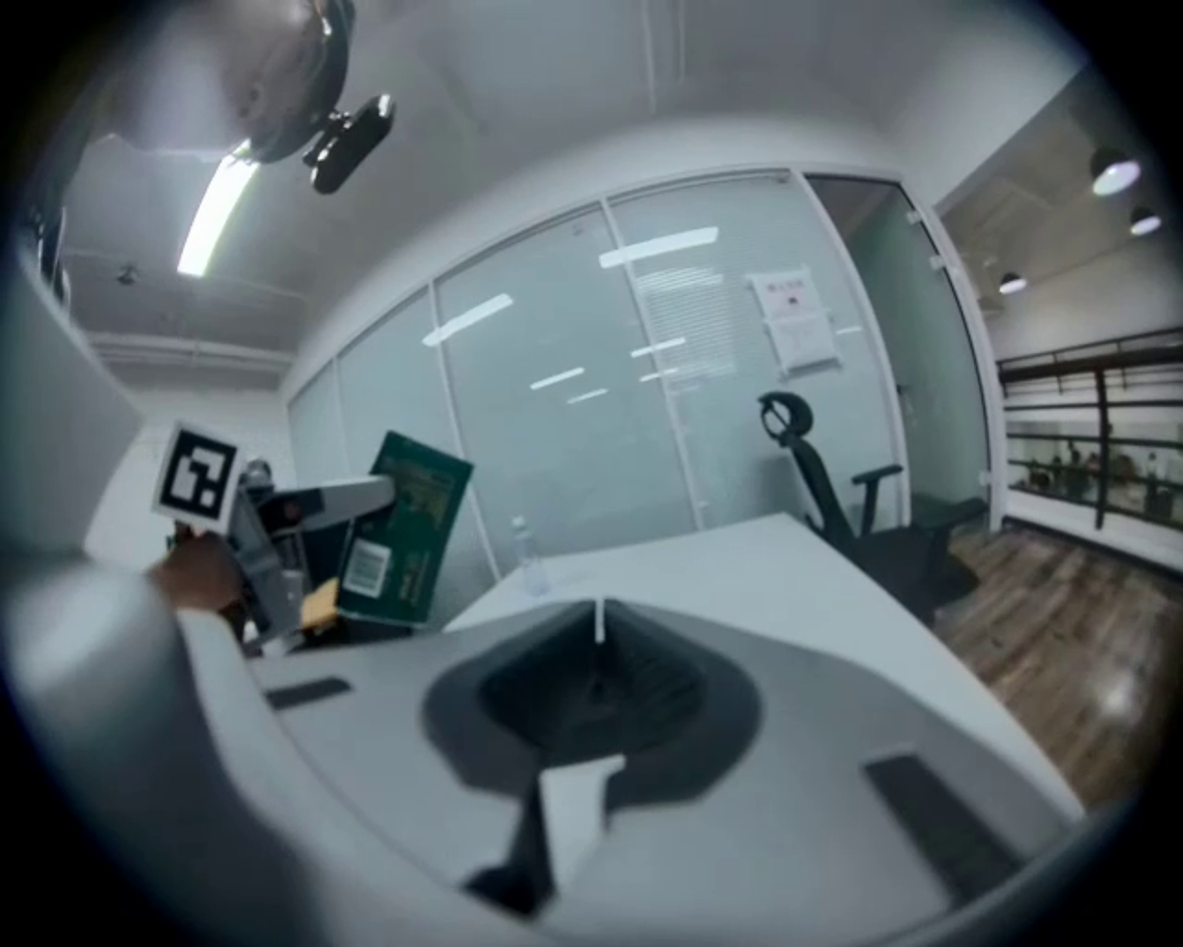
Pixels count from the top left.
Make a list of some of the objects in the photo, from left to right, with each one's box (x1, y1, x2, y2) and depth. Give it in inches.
- clear plastic bottle: [512, 516, 549, 597], 29.4 in
- white paper sign: [749, 268, 839, 372], 39.9 in

